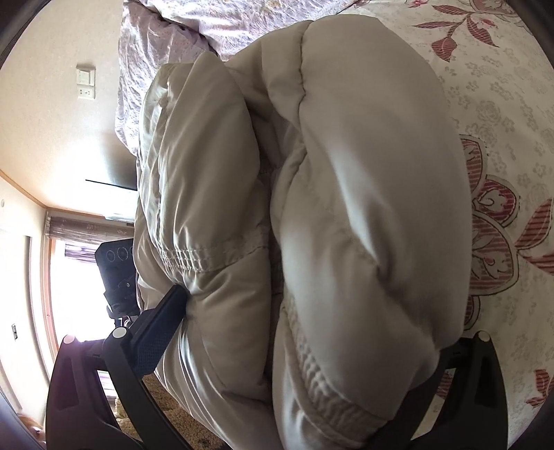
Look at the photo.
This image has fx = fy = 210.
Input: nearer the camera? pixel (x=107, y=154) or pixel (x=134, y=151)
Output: pixel (x=134, y=151)
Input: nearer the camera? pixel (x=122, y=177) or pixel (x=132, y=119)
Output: pixel (x=132, y=119)
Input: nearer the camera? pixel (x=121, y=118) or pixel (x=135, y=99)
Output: pixel (x=135, y=99)
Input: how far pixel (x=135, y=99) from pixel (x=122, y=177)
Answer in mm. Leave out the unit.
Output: 803
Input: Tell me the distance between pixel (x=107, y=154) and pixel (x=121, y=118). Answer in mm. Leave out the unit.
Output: 492
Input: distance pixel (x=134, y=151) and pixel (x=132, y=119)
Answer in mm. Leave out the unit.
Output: 245
